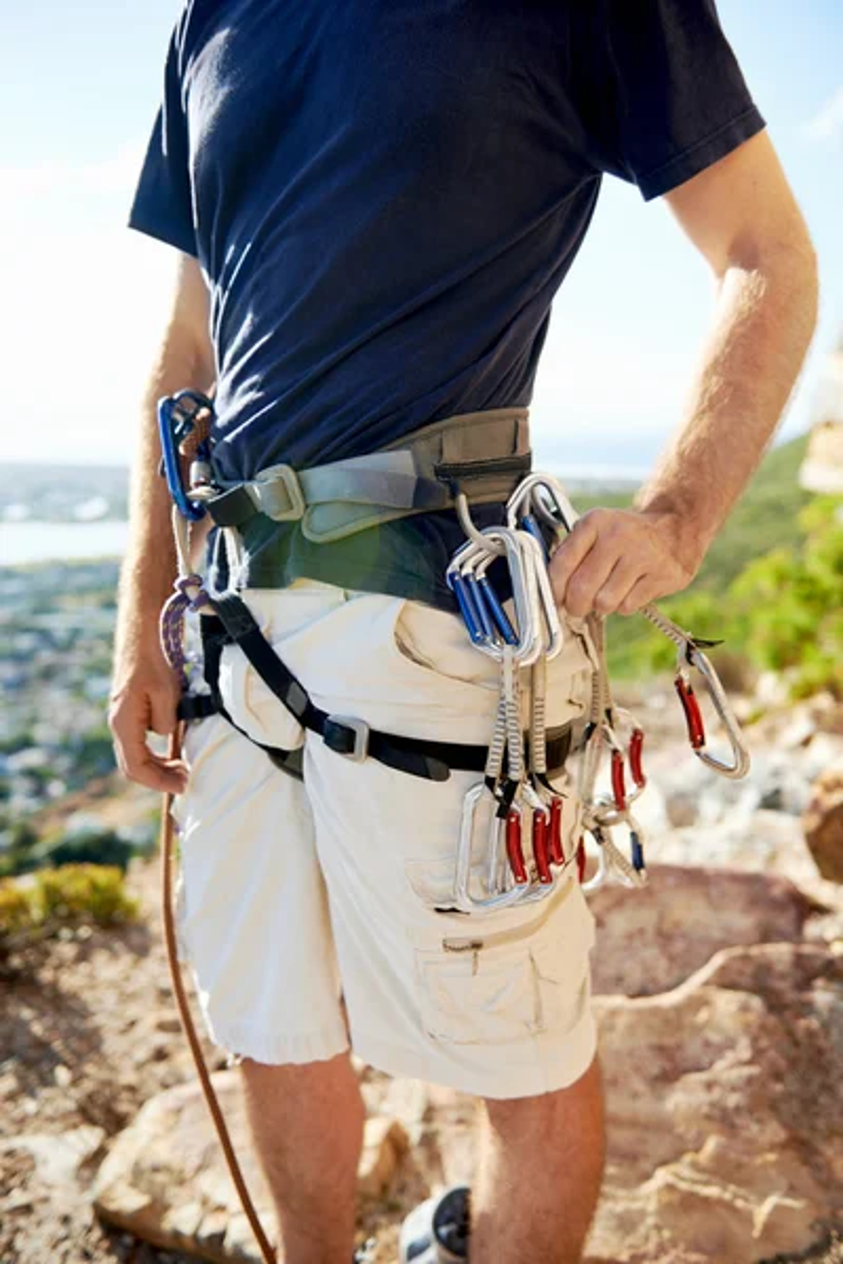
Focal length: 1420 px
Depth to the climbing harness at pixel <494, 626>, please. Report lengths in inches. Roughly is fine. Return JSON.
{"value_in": 40}
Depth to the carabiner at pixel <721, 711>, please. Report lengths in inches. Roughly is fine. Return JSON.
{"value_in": 41}
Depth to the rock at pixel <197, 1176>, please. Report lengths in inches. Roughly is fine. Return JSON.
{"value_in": 64}
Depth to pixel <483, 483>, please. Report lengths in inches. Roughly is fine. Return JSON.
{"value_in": 43}
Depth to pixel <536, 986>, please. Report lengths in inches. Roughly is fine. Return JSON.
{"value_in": 43}
